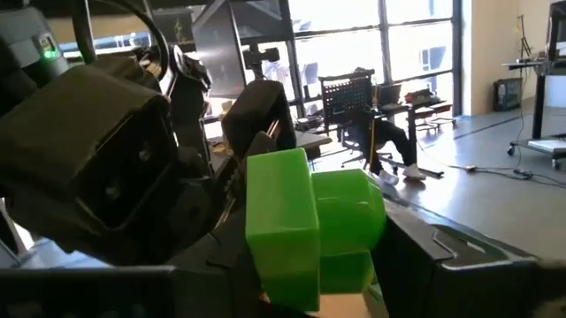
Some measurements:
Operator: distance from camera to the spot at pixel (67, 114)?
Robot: 0.110 metres
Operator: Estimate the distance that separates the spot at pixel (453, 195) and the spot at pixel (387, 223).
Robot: 2.812 metres
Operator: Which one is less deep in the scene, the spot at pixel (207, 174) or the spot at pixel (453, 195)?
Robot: the spot at pixel (207, 174)
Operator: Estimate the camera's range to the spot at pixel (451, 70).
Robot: 4.871 metres
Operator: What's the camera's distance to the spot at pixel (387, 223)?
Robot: 0.083 metres
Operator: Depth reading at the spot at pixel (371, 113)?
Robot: 2.545 metres
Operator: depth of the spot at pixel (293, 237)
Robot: 0.072 metres
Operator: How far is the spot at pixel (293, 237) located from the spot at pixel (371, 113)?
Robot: 2.619 metres
